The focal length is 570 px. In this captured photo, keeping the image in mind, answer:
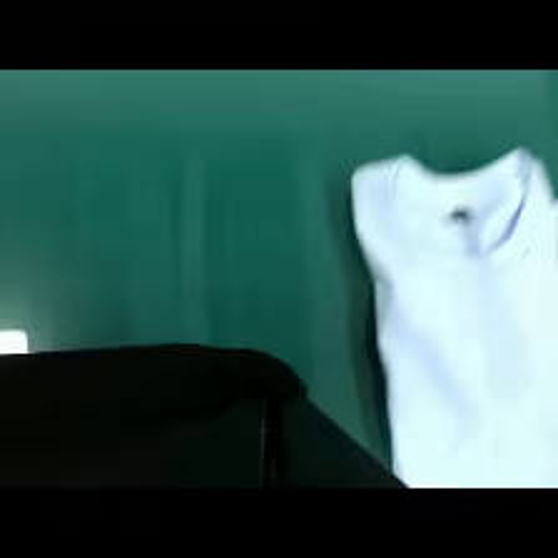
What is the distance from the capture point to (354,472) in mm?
109
